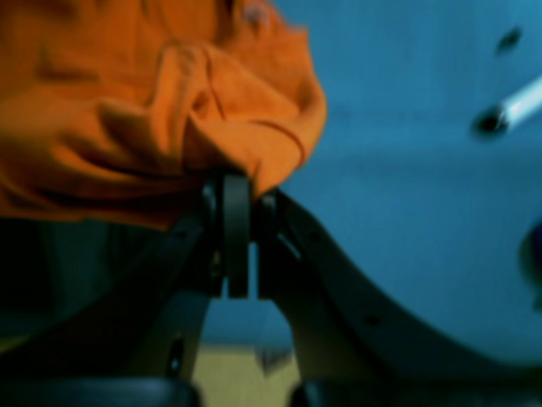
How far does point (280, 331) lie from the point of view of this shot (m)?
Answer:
about 0.216 m
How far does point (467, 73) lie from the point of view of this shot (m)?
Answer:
about 0.259 m
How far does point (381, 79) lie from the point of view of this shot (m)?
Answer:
about 0.254 m
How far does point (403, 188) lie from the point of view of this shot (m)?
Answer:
about 0.241 m
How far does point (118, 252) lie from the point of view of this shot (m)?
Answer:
about 0.215 m
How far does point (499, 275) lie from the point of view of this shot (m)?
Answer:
about 0.235 m
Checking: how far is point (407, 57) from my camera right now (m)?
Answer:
about 0.258 m
